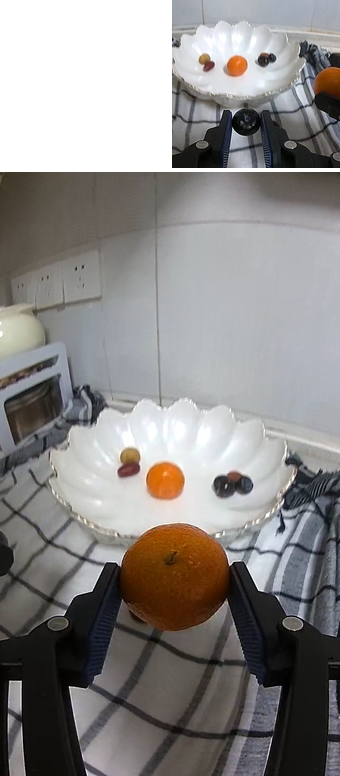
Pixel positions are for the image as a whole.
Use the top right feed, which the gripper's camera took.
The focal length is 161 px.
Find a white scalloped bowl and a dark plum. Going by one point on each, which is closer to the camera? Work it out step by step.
White scalloped bowl: at (222, 95), depth ≈ 22.5 cm
Dark plum: at (246, 121), depth ≈ 11.4 cm
Comparison: 11.4 < 22.5
Closer to the camera: dark plum
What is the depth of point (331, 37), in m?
0.49
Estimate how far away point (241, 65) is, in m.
0.33
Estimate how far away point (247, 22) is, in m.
0.44
